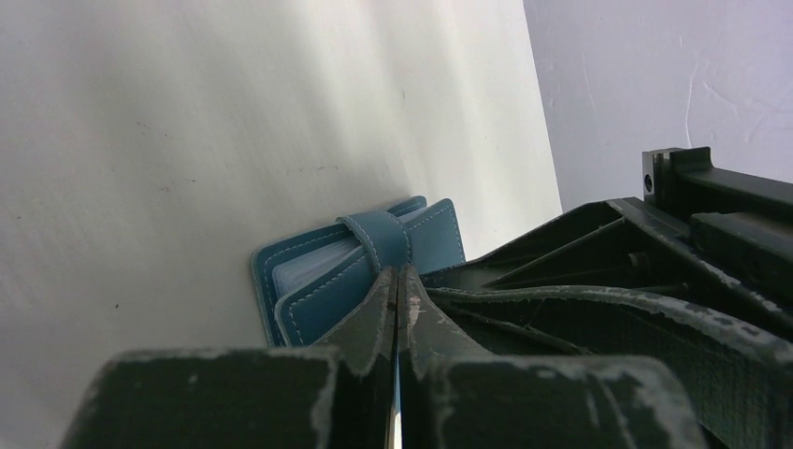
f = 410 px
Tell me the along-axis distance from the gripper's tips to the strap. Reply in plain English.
Roughly 16 mm.
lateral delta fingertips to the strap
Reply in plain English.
From here, 8 mm left.
